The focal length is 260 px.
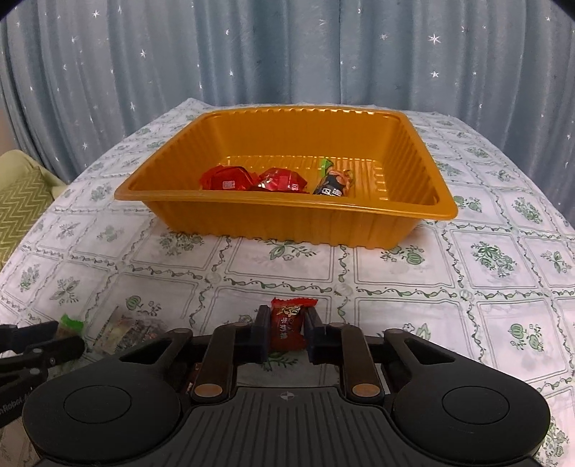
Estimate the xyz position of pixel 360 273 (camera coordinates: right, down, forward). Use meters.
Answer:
(0.056, 0.019, 0.201)

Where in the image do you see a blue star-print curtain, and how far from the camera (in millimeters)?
(287, 54), 584 millimeters

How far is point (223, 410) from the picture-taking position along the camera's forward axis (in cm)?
5.0

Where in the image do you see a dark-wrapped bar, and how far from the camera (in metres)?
[332, 183], 0.246 metres

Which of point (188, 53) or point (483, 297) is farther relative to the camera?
point (188, 53)

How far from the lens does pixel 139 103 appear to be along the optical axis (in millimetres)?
692

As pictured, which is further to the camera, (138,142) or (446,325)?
(138,142)

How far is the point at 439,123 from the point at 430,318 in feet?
1.70

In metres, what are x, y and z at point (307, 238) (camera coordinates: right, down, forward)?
(0.017, -0.008, 0.220)

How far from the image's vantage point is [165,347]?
78 mm

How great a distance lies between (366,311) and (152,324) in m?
0.14

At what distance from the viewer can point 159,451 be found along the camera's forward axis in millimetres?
35

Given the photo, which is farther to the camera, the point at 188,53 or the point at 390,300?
the point at 188,53

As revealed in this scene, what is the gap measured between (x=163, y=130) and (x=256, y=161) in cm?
32.9

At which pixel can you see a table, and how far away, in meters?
[503,287], 0.172 meters

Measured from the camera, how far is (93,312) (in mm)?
181

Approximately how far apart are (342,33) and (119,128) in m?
0.76

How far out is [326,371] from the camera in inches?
5.73

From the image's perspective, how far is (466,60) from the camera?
45.5cm

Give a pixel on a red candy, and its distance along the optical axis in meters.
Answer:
(290, 325), 0.129 meters

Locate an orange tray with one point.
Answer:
(287, 212)

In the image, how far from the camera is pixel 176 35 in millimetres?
535
